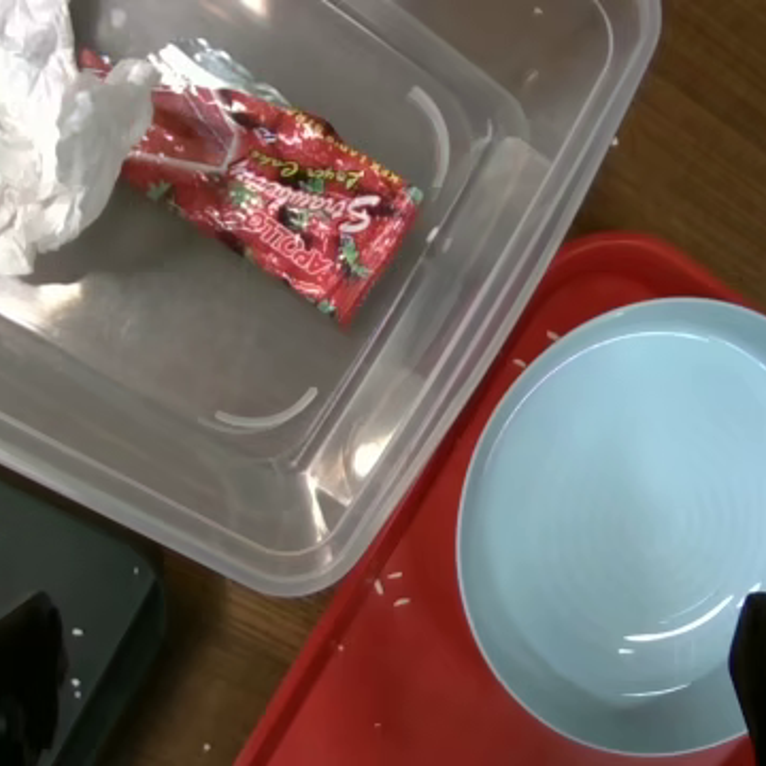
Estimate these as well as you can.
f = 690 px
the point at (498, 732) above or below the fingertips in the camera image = Below
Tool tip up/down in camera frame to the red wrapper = Up
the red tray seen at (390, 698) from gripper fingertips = 8.0 in
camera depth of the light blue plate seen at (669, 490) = 11.6 in
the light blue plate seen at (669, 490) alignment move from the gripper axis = Right 4.5 in and down 3.8 in
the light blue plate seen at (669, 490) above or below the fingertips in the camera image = Above
